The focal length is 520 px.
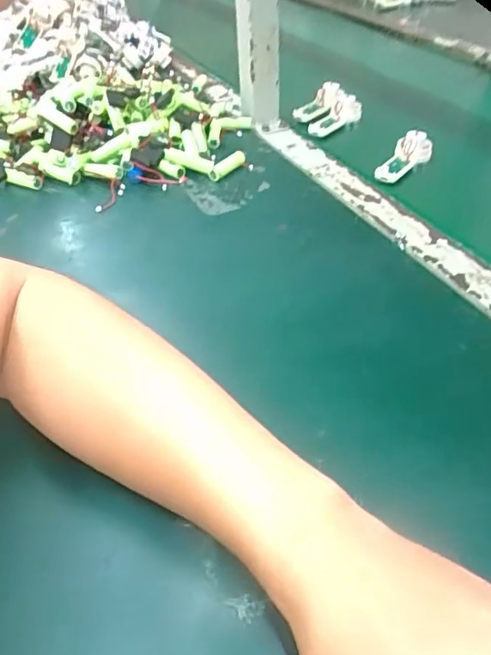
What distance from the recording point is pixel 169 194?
0.534m

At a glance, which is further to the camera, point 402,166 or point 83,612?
point 402,166

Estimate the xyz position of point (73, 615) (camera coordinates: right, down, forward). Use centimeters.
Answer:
(-8.4, 14.1, 25.6)

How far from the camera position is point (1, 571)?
0.878 ft

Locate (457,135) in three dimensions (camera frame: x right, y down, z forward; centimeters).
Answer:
(33.0, -29.8, 79.7)

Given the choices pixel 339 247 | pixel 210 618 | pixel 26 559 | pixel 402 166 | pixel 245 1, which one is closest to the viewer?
pixel 210 618

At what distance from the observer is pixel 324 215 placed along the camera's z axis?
0.505m

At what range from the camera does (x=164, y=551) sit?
0.272 meters

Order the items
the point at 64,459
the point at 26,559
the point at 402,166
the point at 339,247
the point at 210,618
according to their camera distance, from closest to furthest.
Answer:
1. the point at 210,618
2. the point at 26,559
3. the point at 64,459
4. the point at 339,247
5. the point at 402,166

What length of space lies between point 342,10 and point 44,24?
776 millimetres

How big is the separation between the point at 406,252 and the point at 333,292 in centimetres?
7.3

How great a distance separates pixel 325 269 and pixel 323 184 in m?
0.114

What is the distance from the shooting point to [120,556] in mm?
273

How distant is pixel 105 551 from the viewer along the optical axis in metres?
0.276

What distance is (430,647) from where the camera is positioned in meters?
0.174

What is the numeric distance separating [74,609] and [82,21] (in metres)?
0.883

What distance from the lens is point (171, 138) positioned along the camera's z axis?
593 mm

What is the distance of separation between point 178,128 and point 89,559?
0.498 metres

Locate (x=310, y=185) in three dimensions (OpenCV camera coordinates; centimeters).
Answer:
(6.9, -15.0, 54.6)

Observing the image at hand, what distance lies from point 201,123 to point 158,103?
2.21 inches

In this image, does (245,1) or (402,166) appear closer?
(402,166)

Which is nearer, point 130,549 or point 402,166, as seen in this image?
point 130,549

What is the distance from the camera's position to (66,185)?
55.7 centimetres
